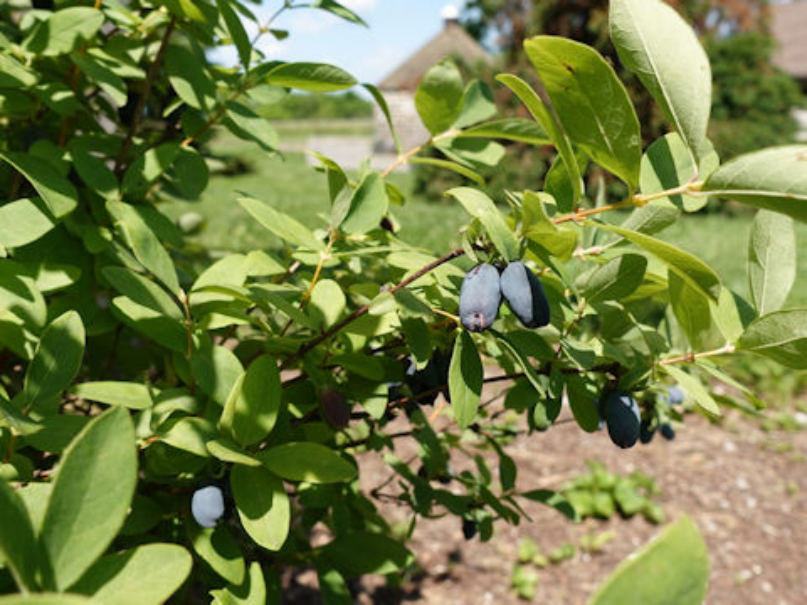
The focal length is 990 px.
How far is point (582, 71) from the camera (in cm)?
28.0
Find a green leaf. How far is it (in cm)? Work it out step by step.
Pixel: (89, 494)
Edge pixels: (58, 589), (120, 409)
Apparent size = √((120 − 58)² + (589 − 409)²) = 190 px
Actual size ≈ 4.9 cm
Depth = focal length × actual size ÷ apparent size = 990 × 4.9 ÷ 190 = 25.5 cm
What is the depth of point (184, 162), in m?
0.374
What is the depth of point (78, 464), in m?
0.257
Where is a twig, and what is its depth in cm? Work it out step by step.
Pixel: (367, 306)
Edge pixels: (281, 365), (461, 249)
Apparent size = √((461 − 281)² + (365 − 249)²) = 214 px
Actual size ≈ 6.9 cm
Depth = focal length × actual size ÷ apparent size = 990 × 6.9 ÷ 214 = 31.9 cm
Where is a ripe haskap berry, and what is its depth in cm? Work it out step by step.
Pixel: (479, 298)
Edge pixels: (474, 330), (485, 264)
Apparent size = √((485 − 474)² + (330 − 264)²) = 67 px
Actual size ≈ 2.0 cm
Depth = focal length × actual size ÷ apparent size = 990 × 2.0 ÷ 67 = 29.6 cm
